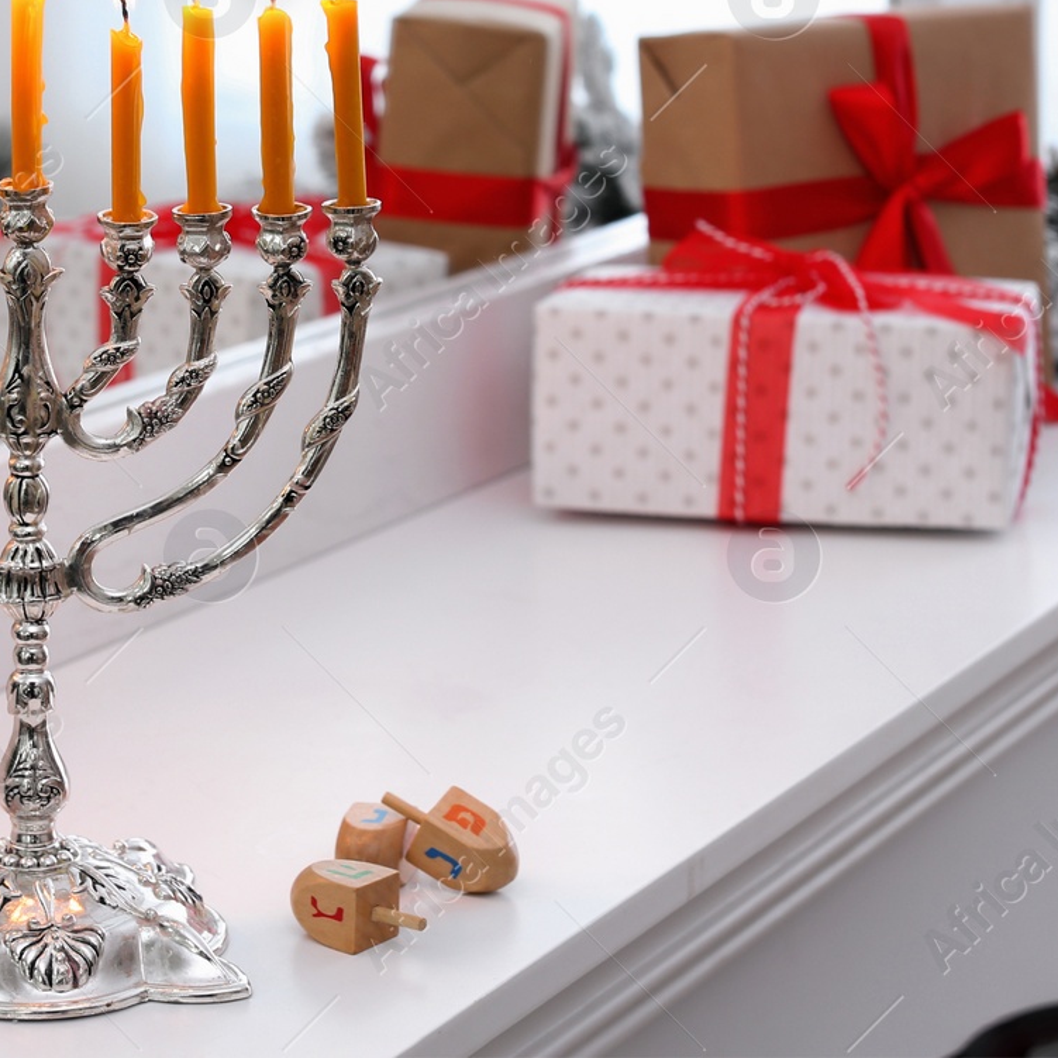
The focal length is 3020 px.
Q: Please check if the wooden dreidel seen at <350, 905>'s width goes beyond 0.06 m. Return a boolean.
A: False
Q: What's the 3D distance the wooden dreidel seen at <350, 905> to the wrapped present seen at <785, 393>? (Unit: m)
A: About 0.46 m
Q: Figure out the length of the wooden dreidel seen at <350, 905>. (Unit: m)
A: About 0.04 m
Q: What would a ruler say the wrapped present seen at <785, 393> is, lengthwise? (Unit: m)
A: About 0.22 m
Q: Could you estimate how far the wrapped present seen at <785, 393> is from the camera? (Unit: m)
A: About 1.33 m
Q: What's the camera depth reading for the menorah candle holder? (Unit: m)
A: About 0.92 m
